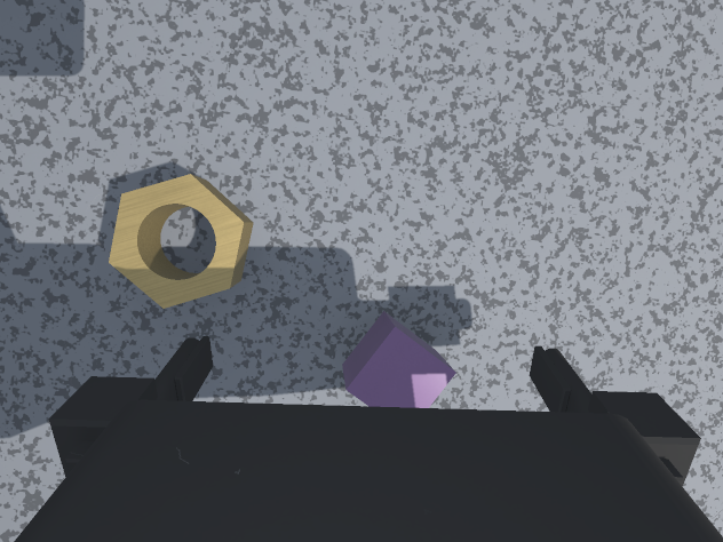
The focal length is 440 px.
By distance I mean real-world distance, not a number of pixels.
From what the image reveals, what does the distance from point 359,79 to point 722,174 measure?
0.15 metres

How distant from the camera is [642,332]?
0.593 feet

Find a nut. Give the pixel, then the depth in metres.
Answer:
(145, 242), 0.146 metres

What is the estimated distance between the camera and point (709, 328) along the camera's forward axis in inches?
7.22

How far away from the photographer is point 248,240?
0.526ft

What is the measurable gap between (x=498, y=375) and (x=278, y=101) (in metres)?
0.14

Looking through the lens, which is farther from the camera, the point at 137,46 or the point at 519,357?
the point at 519,357

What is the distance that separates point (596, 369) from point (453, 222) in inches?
3.40

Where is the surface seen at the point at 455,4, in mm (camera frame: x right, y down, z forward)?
(35, -98, 160)

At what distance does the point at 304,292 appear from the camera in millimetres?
167

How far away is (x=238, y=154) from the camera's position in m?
0.16

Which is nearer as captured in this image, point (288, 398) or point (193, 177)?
point (193, 177)

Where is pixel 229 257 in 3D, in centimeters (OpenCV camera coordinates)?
(-4.3, -0.4, 14.3)

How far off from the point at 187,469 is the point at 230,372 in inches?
4.03

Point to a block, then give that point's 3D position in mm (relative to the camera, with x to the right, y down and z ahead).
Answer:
(395, 367), at (11, 32, 145)

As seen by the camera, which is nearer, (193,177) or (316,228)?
(193,177)

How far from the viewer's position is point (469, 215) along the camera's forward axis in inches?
6.66

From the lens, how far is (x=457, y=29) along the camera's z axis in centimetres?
16.1

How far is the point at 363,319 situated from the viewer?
17.0cm
